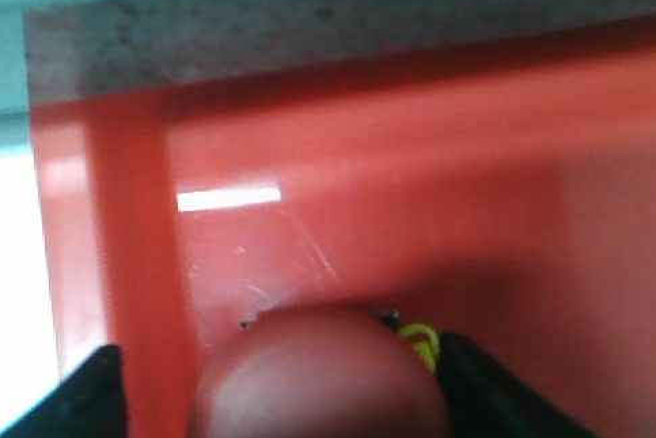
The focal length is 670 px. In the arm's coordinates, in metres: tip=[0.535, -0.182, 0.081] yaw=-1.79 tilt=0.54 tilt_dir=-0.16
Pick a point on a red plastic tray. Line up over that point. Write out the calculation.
Red plastic tray: at (515, 193)
Where the gripper would land: (293, 392)
Offset right in the picture ≈ 0.056 m
Offset up in the picture ≈ 0.044 m
Picture right, in the arm's axes = (cos(yaw), sin(yaw)) = (cos(-1.79), sin(-1.79)) = (-0.217, -0.976)
Picture up, in the arm's axes = (-sin(yaw), cos(yaw)) = (0.976, -0.217)
Move = offset right × picture right + offset up × picture up = 0.056 × (-0.217, -0.976) + 0.044 × (0.976, -0.217) = (0.031, -0.064) m
Target = tip + move = (0.535, -0.182) + (0.031, -0.064) = (0.566, -0.246) m
Length of the move = √(0.031² + (-0.064)²) = 0.071 m
Already lined up (within 0.02 m)? 0.071 ≥ 0.02, so no
